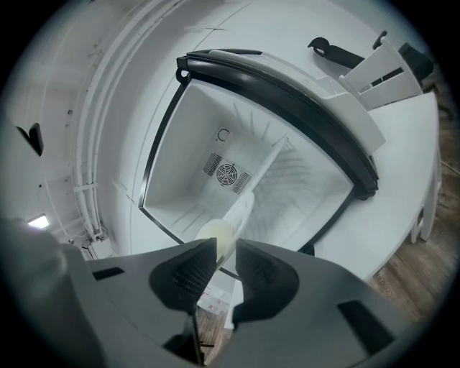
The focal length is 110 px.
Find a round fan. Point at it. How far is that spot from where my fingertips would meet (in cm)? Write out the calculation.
Where the fingertips would meet: pixel (220, 235), depth ≈ 10.7 cm
Round fan: pixel (226, 174), depth ≈ 41.0 cm
Forward = object depth - fingertip depth = 41.0 - 10.7 = 30.3 cm
Right of the fingertips ≈ 0.3 cm
Down from the fingertips ≈ -9.1 cm
Total distance = √(forward² + right² + down²) = √(30.3² + 0.3² + (-9.1)²) = 31.6 cm
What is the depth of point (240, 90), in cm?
15.5
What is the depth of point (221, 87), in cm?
16.8
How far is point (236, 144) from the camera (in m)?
0.39
